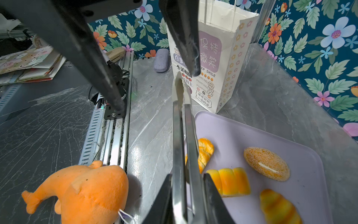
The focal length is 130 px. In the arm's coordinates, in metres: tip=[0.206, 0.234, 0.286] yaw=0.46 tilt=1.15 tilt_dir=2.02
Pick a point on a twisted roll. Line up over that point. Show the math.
Twisted roll: at (205, 149)
Spot straight below the gripper: (186, 179)
Error right in the picture ≈ 0.057 m
Error up in the picture ≈ 0.113 m
Picture right, in the arm's axes = (cos(yaw), sin(yaw)) = (cos(0.46), sin(0.46)) = (0.896, 0.444)
Picture up, in the arm's axes = (-sin(yaw), cos(yaw)) = (-0.444, 0.896)
Move = error right × picture right + error up × picture up = 0.057 × (0.896, 0.444) + 0.113 × (-0.444, 0.896) = (0.001, 0.127) m
Target = tip + move = (0.206, 0.234) + (0.001, 0.127) = (0.207, 0.361) m
Length of the move = √(0.001² + 0.127²) = 0.127 m
Lined up to begin with (within 0.02 m)? 0.127 ≥ 0.02, so no
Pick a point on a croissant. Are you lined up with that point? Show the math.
Croissant: at (278, 207)
Spot straight below the gripper: (186, 179)
Error right in the picture ≈ 0.199 m
Error up in the picture ≈ -0.008 m
Picture right, in the arm's axes = (cos(yaw), sin(yaw)) = (cos(0.46), sin(0.46)) = (0.896, 0.444)
Picture up, in the arm's axes = (-sin(yaw), cos(yaw)) = (-0.444, 0.896)
Move = error right × picture right + error up × picture up = 0.199 × (0.896, 0.444) + (-0.008) × (-0.444, 0.896) = (0.182, 0.081) m
Target = tip + move = (0.206, 0.234) + (0.182, 0.081) = (0.388, 0.315) m
Length of the move = √(0.182² + 0.081²) = 0.199 m
Lined up (within 0.02 m)? 0.199 ≥ 0.02, so no
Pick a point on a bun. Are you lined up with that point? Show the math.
Bun: at (266, 163)
Spot straight below the gripper: (186, 179)
Error right in the picture ≈ 0.204 m
Error up in the picture ≈ 0.074 m
Picture right, in the arm's axes = (cos(yaw), sin(yaw)) = (cos(0.46), sin(0.46)) = (0.896, 0.444)
Picture up, in the arm's axes = (-sin(yaw), cos(yaw)) = (-0.444, 0.896)
Move = error right × picture right + error up × picture up = 0.204 × (0.896, 0.444) + 0.074 × (-0.444, 0.896) = (0.150, 0.157) m
Target = tip + move = (0.206, 0.234) + (0.150, 0.157) = (0.356, 0.391) m
Length of the move = √(0.150² + 0.157²) = 0.217 m
Lined up (within 0.02 m)? 0.217 ≥ 0.02, so no
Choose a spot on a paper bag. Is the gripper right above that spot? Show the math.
Paper bag: at (218, 58)
Spot straight below the gripper: (186, 179)
Error right in the picture ≈ 0.080 m
Error up in the picture ≈ 0.255 m
Picture right, in the arm's axes = (cos(yaw), sin(yaw)) = (cos(0.46), sin(0.46)) = (0.896, 0.444)
Picture up, in the arm's axes = (-sin(yaw), cos(yaw)) = (-0.444, 0.896)
Move = error right × picture right + error up × picture up = 0.080 × (0.896, 0.444) + 0.255 × (-0.444, 0.896) = (-0.042, 0.264) m
Target = tip + move = (0.206, 0.234) + (-0.042, 0.264) = (0.164, 0.498) m
Length of the move = √((-0.042)² + 0.264²) = 0.267 m
Lined up (within 0.02 m)? 0.267 ≥ 0.02, so no
